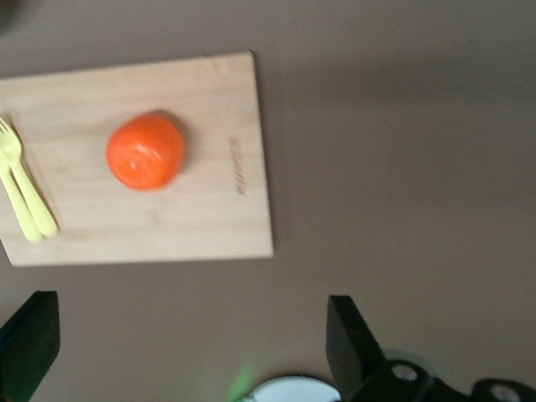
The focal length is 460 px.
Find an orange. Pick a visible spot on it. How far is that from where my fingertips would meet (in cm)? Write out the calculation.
Where the fingertips would meet: pixel (193, 320), depth ~ 16.4 cm
Orange: pixel (147, 152), depth ~ 41.6 cm
Forward = object depth - fingertip depth = 41.6 - 16.4 = 25.2 cm
Right of the fingertips ~ -5.8 cm
Down from the fingertips ~ -5.9 cm
Straight-line distance = sqrt(forward**2 + right**2 + down**2) = sqrt(25.2**2 + (-5.8)**2 + (-5.9)**2) = 26.5 cm
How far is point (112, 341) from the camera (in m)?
0.636
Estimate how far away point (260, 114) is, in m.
0.468
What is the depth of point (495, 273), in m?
0.529
